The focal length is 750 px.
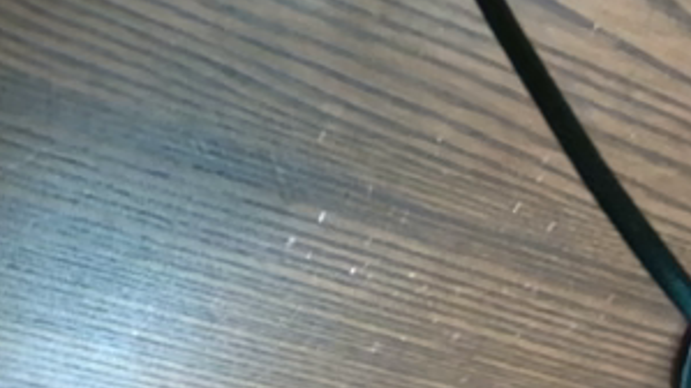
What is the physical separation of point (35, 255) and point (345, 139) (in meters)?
0.09

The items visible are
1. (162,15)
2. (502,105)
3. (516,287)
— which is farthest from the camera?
(516,287)

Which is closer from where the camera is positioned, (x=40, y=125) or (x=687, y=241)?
(x=40, y=125)

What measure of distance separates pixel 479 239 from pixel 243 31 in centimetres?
8.7

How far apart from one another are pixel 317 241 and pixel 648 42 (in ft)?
0.32

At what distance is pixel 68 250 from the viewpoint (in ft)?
0.62

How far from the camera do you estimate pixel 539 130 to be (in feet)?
0.65

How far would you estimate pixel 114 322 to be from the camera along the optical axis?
0.663ft

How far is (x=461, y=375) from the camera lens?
0.765 feet

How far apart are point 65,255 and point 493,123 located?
0.377 feet

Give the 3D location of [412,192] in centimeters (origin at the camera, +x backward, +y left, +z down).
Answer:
(-20.0, -1.7, 0.0)

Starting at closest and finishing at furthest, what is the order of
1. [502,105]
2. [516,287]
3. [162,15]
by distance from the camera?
[162,15]
[502,105]
[516,287]

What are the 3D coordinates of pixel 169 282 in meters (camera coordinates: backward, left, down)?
(-0.200, 0.048, 0.024)

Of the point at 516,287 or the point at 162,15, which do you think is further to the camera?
the point at 516,287

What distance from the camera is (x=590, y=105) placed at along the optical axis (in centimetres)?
19.7

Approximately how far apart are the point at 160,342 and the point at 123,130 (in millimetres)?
65

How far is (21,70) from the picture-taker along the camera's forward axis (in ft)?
0.55

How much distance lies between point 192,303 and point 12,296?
48 mm

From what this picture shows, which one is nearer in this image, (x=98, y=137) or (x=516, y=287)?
(x=98, y=137)

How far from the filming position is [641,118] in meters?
0.20

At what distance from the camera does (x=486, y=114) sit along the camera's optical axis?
0.633ft

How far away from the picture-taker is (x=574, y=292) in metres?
0.23

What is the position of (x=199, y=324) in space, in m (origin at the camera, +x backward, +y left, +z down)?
(-0.207, 0.041, 0.037)
